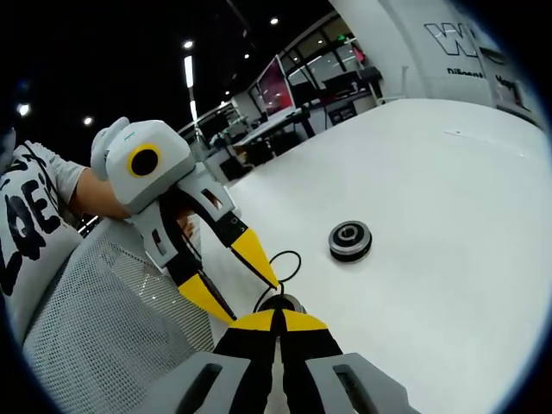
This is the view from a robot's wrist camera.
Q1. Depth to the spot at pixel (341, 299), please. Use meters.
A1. 0.136 meters.

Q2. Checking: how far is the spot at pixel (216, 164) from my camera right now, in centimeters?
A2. Roughly 358.7 centimeters from the viewpoint.

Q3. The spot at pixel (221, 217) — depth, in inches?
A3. Close to 5.4 inches.

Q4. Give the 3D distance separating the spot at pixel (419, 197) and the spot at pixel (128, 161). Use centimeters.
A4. About 29.1 centimeters.

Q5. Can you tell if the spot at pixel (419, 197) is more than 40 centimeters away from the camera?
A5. no

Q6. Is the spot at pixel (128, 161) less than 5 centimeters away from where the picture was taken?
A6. no

